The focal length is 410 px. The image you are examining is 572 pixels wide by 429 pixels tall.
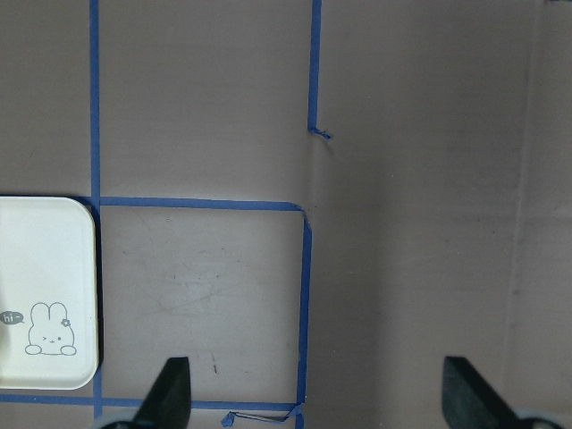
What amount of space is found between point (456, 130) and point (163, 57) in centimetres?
33.2

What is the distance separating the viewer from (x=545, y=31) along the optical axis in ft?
1.484

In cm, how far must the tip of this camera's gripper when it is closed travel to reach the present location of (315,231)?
31.3

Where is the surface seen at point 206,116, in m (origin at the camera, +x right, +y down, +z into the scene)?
(-0.090, -0.110, 0.457)

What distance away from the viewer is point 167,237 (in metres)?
0.469

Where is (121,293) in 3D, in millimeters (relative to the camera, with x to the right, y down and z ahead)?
(-191, 89, 475)

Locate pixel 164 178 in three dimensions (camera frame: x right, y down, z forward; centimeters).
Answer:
(-13.9, -4.2, 46.3)

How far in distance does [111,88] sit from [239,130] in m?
0.147

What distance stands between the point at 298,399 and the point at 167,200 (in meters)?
0.278

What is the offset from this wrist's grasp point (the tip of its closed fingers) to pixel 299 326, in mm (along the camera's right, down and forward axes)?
(1, 71, 321)

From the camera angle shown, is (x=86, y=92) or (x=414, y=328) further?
(x=414, y=328)

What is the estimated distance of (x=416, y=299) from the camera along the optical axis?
1.575 feet

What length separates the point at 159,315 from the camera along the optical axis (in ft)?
1.570

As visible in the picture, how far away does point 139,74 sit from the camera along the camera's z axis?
1.481ft

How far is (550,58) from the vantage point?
455 millimetres

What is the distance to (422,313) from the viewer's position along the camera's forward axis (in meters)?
0.482

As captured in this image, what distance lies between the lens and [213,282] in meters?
0.475

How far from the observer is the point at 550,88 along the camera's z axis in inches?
18.04

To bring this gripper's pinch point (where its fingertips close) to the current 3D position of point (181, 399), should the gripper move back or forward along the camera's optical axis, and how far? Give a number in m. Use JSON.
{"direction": "back", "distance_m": 0.026}

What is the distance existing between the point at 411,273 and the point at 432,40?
0.848 ft

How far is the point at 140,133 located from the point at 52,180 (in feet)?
0.370

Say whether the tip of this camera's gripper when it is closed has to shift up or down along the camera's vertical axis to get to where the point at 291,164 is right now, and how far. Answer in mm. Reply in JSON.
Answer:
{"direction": "up", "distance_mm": 116}

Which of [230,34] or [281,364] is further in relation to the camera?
[281,364]

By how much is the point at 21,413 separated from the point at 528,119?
0.678 m
